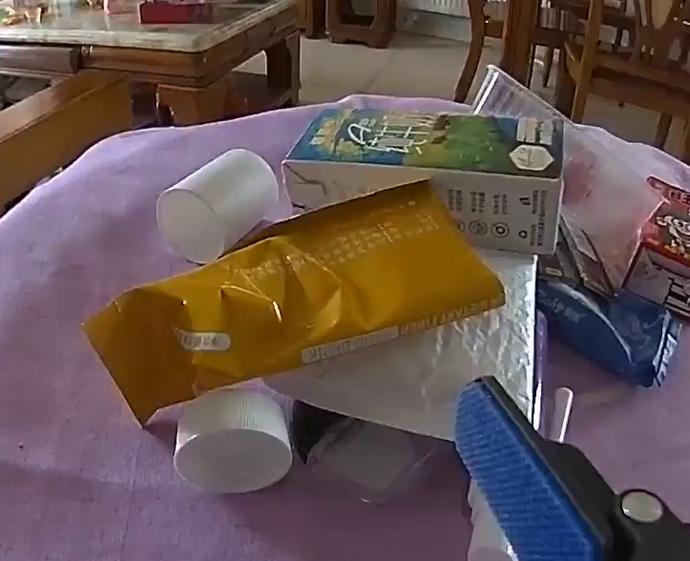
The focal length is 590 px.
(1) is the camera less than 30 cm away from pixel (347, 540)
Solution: Yes.
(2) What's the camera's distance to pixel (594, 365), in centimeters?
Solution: Looks like 24.0 cm.
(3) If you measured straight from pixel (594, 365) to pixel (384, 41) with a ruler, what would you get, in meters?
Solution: 3.215 m or so.
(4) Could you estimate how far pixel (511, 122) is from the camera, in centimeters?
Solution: I'd say 23.5 cm.
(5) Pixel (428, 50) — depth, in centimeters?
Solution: The depth is 313.4 cm.
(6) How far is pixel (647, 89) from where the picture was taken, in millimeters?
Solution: I'd estimate 1563 mm.
